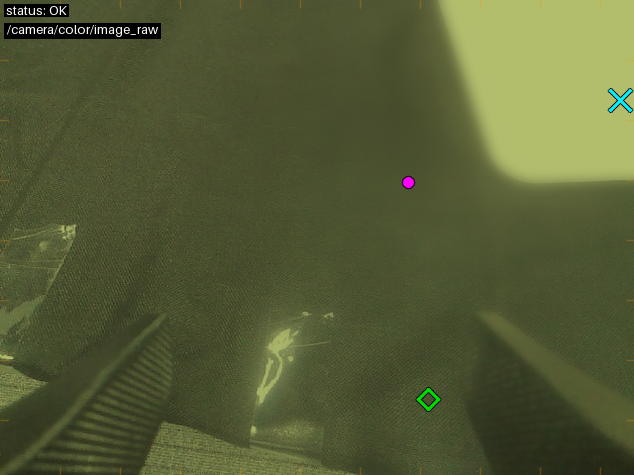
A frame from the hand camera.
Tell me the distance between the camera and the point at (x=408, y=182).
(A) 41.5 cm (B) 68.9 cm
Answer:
A
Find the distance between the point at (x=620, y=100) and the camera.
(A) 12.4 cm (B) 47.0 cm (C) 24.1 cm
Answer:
B
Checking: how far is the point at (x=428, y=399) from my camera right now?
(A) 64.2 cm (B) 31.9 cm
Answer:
B
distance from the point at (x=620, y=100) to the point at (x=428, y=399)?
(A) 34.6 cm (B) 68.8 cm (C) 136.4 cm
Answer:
A
